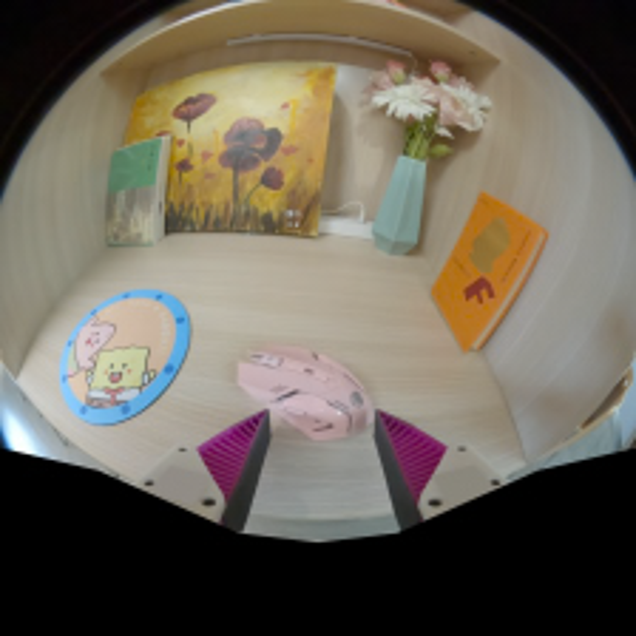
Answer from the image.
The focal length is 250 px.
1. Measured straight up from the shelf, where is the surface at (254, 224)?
It's 2.5 centimeters up.
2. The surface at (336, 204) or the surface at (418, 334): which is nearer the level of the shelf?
The surface at (418, 334) is lower.
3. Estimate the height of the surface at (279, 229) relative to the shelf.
Its height is 1.8 centimeters.
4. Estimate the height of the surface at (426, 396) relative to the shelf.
Its height is 0.0 centimeters.
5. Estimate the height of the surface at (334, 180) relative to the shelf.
Its height is 10.9 centimeters.
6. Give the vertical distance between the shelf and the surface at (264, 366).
It's 3.1 centimeters up.
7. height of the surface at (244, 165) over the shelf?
Its height is 14.3 centimeters.
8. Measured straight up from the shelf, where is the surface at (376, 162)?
Its height is 16.8 centimeters.
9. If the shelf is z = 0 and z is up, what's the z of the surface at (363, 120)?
Its height is 26.6 centimeters.
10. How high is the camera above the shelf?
It's 19.9 centimeters up.
